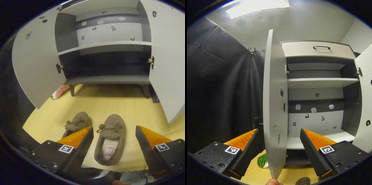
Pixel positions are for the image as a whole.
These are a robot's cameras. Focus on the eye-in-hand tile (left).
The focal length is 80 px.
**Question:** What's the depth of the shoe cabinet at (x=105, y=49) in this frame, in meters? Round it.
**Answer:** 0.55 meters.

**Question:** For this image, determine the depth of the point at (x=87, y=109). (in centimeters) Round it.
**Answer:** 41 centimeters.

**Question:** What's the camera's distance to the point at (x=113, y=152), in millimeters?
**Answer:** 178 millimeters.

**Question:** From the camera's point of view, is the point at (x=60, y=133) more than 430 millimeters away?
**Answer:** No.

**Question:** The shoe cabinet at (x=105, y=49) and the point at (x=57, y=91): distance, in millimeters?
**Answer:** 490 millimeters.

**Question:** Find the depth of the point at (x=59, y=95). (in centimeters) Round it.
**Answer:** 55 centimeters.

